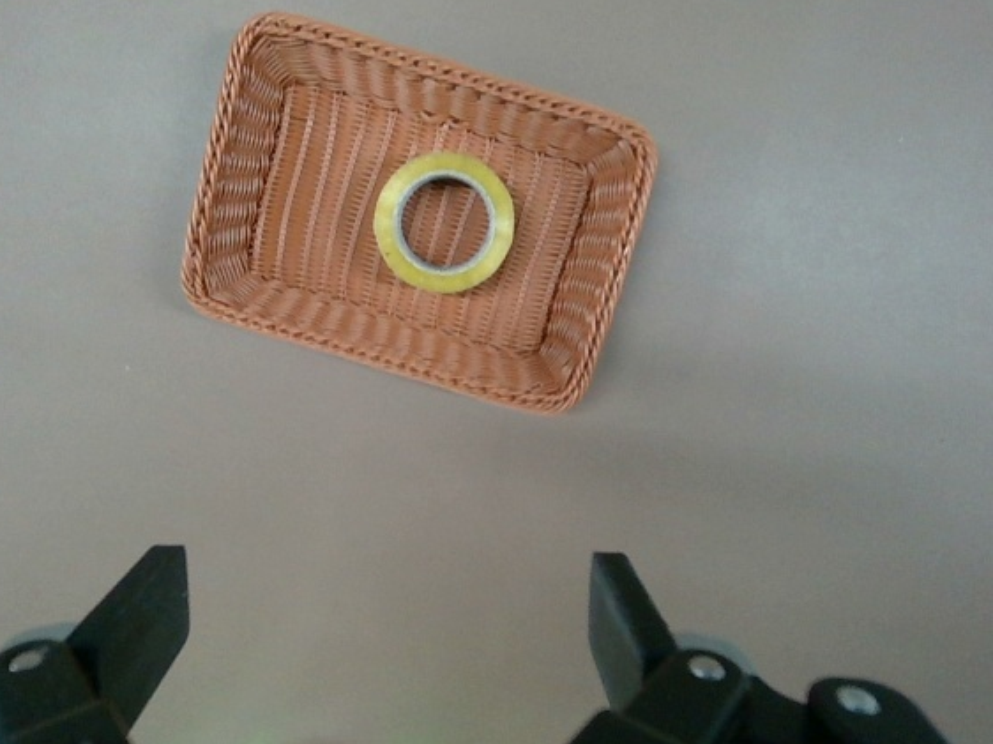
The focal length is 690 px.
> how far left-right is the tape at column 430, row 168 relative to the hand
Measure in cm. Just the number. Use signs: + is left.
-0.7
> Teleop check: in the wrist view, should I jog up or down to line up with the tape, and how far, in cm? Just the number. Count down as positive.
-15.7
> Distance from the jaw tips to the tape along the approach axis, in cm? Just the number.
39.6
